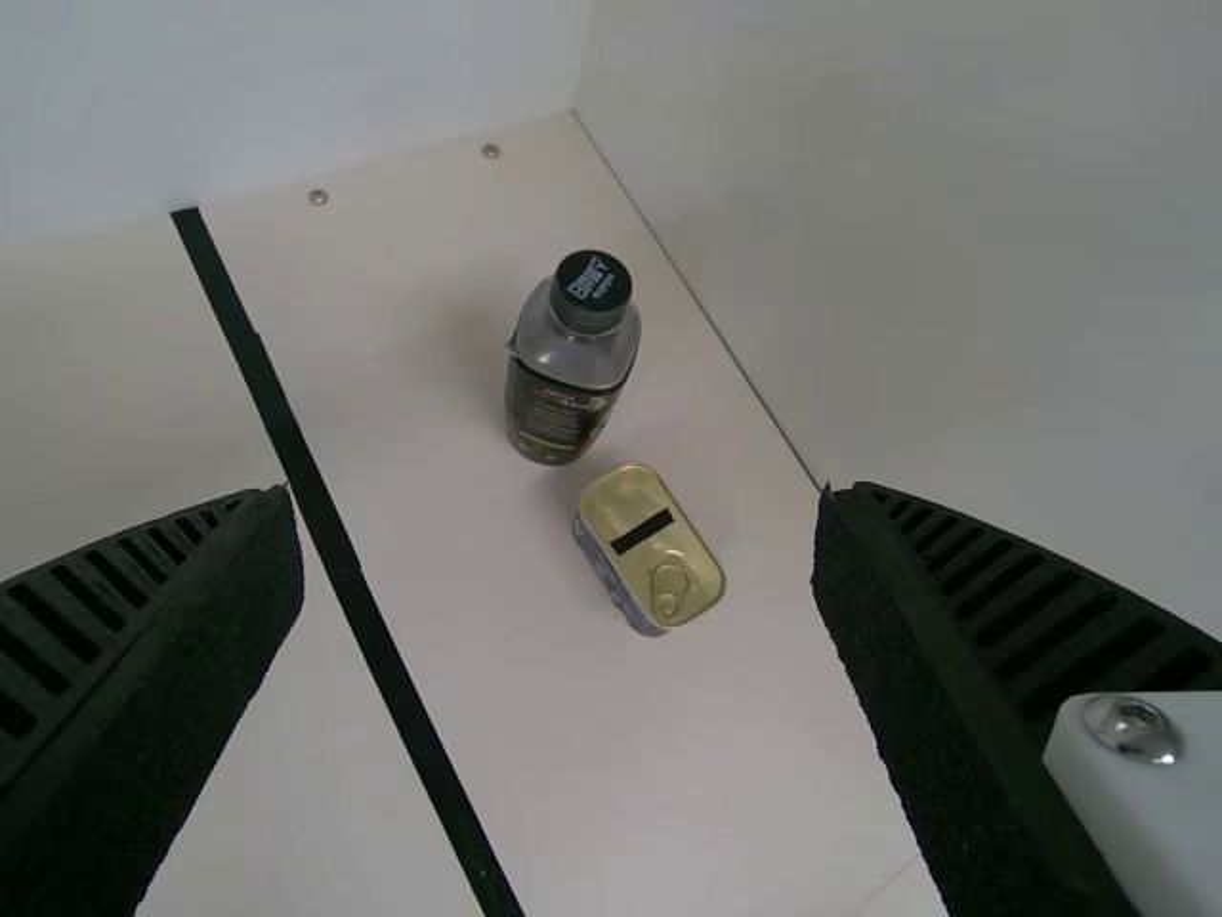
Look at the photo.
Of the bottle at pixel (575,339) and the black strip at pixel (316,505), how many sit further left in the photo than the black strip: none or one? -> none
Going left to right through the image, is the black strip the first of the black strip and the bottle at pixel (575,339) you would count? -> yes
